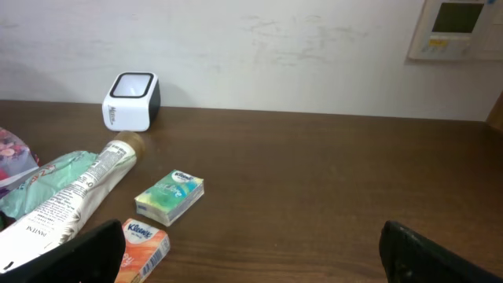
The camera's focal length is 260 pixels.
Question: Horizontal position check: is the green tissue pack at (163, 203) right or left of the white tube at (49, 226) in the image?
Answer: right

Question: Which way, up or down in the image, would the white tube at (49, 226) have to slide to end up at the white barcode scanner at (131, 103)?
Answer: up

Question: If the robot picked up the white tube at (49, 226) and set it down at the white barcode scanner at (131, 103), would the object move farther from the camera or closer to the camera?
Answer: farther

Question: Relative to the orange pack at (147, 240), is the white barcode scanner at (131, 103) farther from or closer to the camera?
Answer: farther

Question: Is the green tissue pack at (163, 203) too wide to fit in a gripper that opens to 0.13 m?
Answer: no

Question: Horizontal direction for moving the white tube at (49, 226) to the orange pack at (147, 240)? (left/right)
Answer: right

Question: Does moving the white barcode scanner at (131, 103) to where the green tissue pack at (163, 203) is mean moving it farther from the camera or closer to the camera?
Answer: closer

